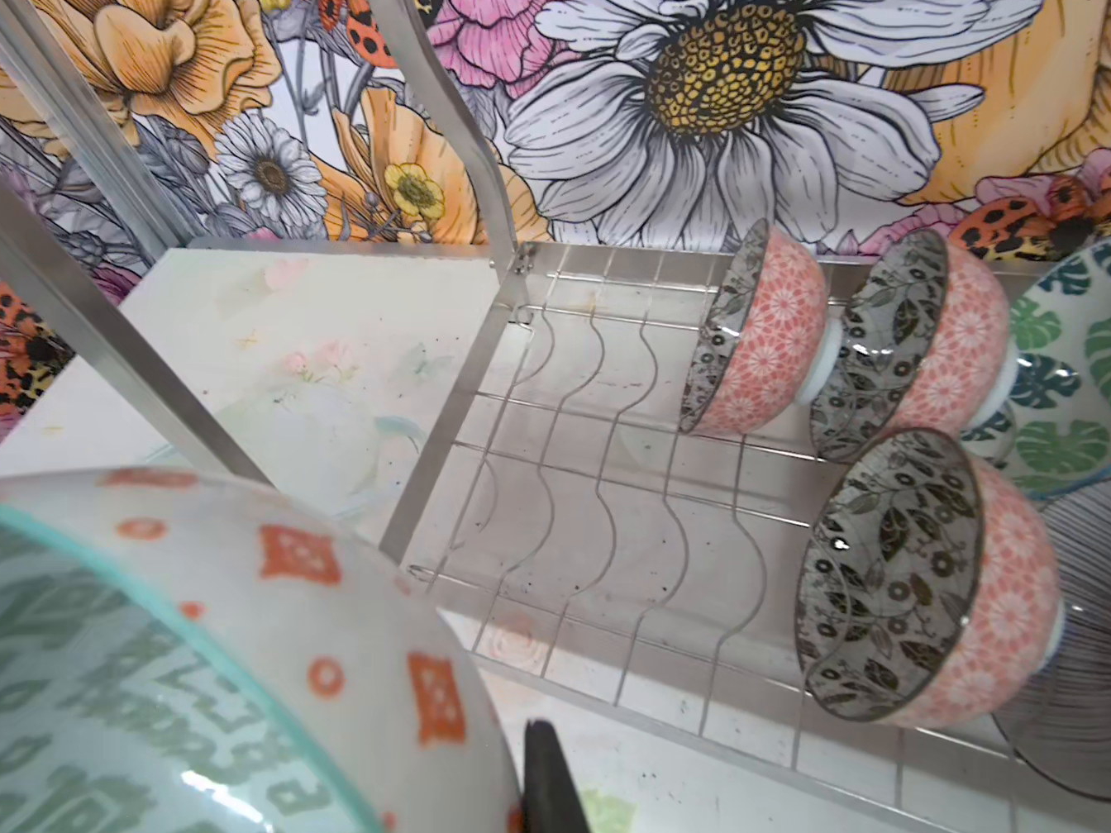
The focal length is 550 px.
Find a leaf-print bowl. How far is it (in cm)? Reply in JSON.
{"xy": [927, 612], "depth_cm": 25.4}
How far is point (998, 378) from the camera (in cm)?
25.5
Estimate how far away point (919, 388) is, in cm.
24.3
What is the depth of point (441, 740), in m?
0.065
